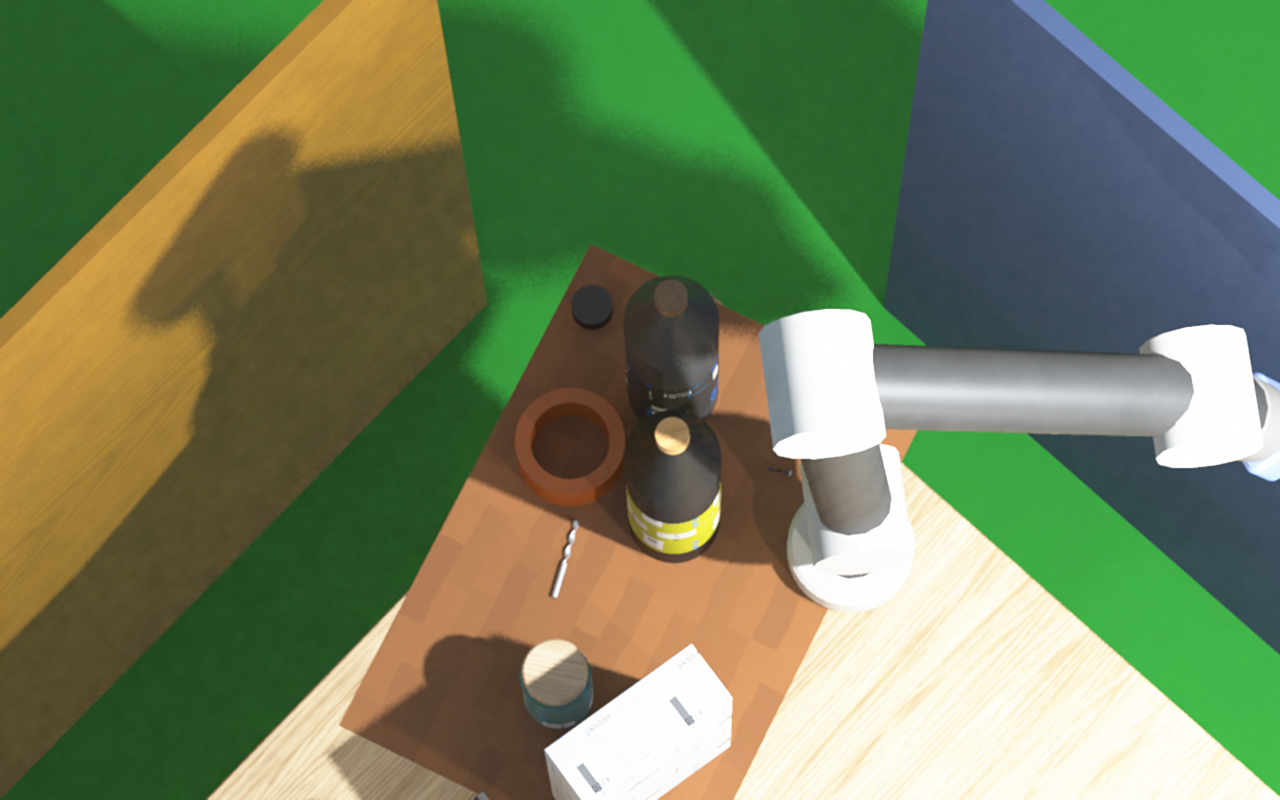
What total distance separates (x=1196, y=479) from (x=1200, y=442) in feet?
3.417

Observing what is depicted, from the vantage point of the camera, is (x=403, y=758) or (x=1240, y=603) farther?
(x=1240, y=603)

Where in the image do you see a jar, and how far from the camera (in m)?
(556, 684), 3.866 m

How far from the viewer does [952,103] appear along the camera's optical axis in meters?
4.210

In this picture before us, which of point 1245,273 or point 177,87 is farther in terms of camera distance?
point 177,87

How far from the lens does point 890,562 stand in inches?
151.90

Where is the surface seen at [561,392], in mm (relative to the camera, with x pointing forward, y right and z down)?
(4011, -75, -7)

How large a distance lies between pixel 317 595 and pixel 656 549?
1.022 meters

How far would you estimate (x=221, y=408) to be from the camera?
444.3 cm

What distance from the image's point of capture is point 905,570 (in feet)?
13.038

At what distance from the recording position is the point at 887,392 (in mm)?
3423

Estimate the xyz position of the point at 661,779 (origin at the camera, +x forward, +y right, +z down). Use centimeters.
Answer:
(387.5, 2.0, 35.0)

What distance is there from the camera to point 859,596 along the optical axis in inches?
156.15

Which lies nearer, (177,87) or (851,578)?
(851,578)

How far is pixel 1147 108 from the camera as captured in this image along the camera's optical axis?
3.822 meters

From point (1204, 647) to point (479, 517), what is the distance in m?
1.189

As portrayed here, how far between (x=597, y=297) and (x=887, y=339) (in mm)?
982

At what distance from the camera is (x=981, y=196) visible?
4.375 meters
